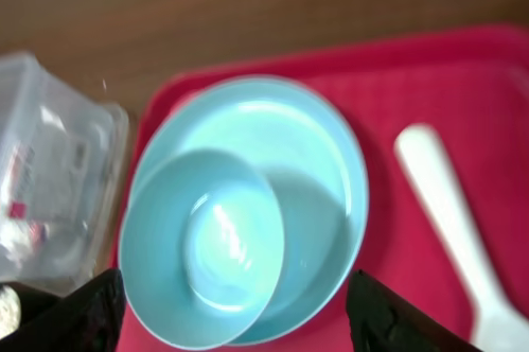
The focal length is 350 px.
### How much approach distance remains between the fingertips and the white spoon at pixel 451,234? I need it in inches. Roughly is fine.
3 in

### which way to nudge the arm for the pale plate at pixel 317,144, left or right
right

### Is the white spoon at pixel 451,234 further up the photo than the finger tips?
yes

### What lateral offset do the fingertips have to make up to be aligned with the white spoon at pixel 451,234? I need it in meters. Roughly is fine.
0.12 m right

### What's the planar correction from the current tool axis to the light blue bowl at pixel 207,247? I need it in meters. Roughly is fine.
0.02 m left, 0.10 m down

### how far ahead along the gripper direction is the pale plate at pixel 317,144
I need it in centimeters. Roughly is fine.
15 cm

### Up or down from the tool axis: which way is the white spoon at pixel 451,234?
down

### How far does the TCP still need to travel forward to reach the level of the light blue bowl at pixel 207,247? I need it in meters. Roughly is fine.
0.14 m

